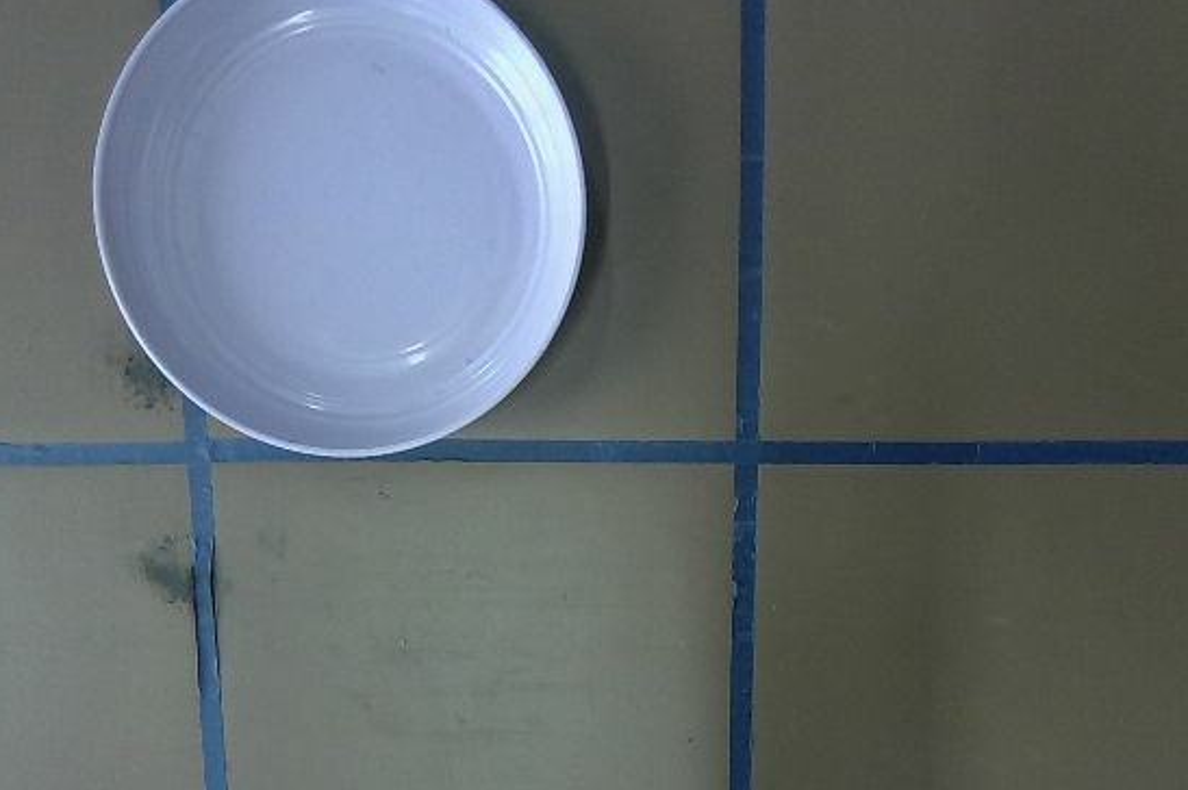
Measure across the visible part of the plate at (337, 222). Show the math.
Actual size ≈ 19.8 cm
Edges: (94, 225), (585, 225)
Apparent size = 585 - 94 = 491 px
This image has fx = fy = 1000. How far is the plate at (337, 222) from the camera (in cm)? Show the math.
Distance = focal length × actual size / apparent size = 1000 × 19.8 / 491 = 40.3 cm
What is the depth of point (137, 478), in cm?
44.4
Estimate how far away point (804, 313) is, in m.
0.421
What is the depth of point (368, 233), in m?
0.422
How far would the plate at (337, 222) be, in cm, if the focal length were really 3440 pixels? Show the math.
Distance = focal length × actual size / apparent size = 3440 × 19.8 / 491 = 138.7 cm
